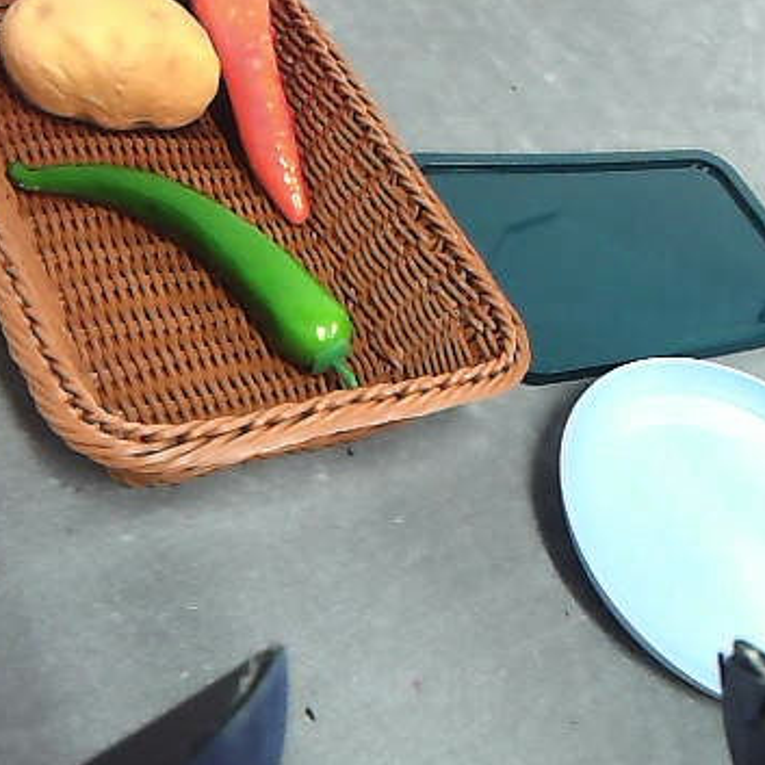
fingertip offset to the carrot: 12.2 centimetres to the left, 9.0 centimetres up, 38.8 centimetres forward.
distance, fingertips to the wicker basket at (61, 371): 24.4 centimetres.
lateral correction for the potato: Left.
the blue plate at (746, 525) from gripper fingertips: 38.3 centimetres.
the pepper distance from viewpoint: 41.8 centimetres.
approach-axis distance from the jaw tips to the potato: 34.8 centimetres.
